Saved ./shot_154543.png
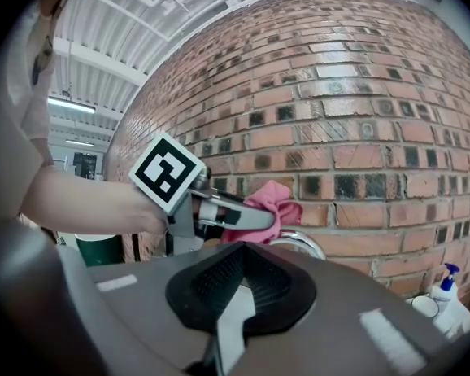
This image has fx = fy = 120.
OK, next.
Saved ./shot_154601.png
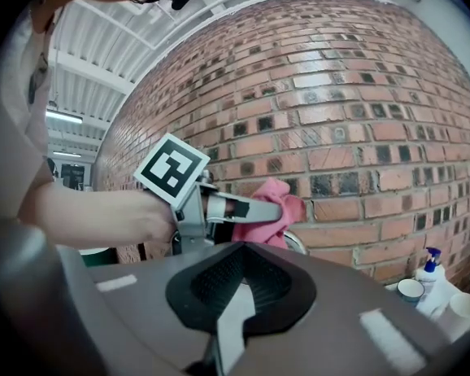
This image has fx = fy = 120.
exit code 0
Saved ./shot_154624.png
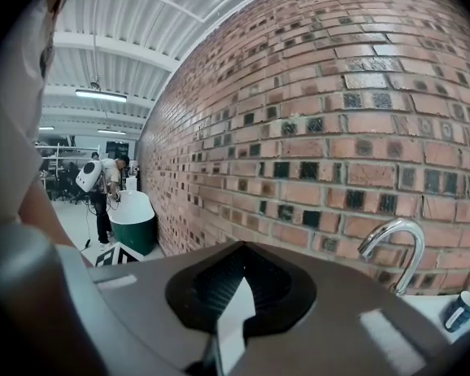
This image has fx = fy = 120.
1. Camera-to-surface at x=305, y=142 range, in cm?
28.0 centimetres.
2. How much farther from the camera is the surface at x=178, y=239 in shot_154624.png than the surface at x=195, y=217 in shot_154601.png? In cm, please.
86.8 centimetres.
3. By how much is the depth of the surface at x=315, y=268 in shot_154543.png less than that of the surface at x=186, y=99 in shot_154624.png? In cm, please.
76.7 centimetres.
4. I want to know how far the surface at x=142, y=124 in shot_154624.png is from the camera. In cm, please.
358.3 centimetres.
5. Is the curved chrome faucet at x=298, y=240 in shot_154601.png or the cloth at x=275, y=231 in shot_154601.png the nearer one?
The cloth.
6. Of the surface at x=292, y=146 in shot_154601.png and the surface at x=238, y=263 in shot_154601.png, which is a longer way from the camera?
The surface at x=292, y=146 in shot_154601.png.
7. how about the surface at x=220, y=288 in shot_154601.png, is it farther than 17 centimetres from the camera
Nope.
